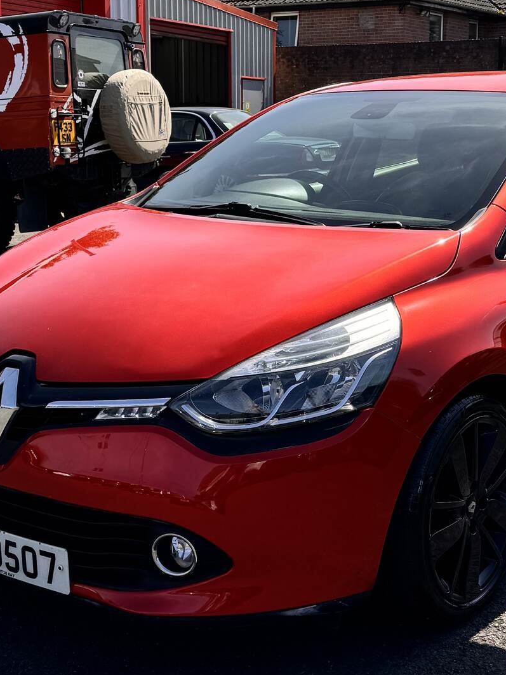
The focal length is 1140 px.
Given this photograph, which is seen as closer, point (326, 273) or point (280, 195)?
point (326, 273)

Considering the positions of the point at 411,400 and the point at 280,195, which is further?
the point at 280,195

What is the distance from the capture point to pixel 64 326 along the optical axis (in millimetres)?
3050

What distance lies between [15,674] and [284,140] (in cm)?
219

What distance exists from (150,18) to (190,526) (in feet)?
72.7

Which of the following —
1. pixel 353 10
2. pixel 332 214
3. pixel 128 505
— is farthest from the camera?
pixel 353 10

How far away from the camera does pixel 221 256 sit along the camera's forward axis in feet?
10.9

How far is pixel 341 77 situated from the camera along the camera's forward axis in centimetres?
2945

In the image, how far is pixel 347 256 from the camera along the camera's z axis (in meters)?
3.20

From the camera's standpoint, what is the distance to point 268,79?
28607 millimetres

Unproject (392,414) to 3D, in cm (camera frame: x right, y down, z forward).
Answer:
(35, 19, 284)

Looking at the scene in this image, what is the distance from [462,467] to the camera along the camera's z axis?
3.11 metres

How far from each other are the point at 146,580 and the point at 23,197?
8.62 m

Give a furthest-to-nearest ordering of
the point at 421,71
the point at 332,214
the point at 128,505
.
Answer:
the point at 421,71 > the point at 332,214 > the point at 128,505

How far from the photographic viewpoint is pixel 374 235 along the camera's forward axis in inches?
132

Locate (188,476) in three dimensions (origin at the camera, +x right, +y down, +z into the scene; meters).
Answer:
(-0.15, 0.32, 2.69)

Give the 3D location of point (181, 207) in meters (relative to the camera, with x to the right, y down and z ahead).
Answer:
(-0.25, -0.46, 4.01)

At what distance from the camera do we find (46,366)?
2945mm

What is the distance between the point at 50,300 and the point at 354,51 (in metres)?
27.2

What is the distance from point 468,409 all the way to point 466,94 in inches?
62.9

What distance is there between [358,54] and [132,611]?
27.8 metres

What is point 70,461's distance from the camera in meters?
2.80

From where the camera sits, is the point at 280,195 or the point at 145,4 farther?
the point at 145,4
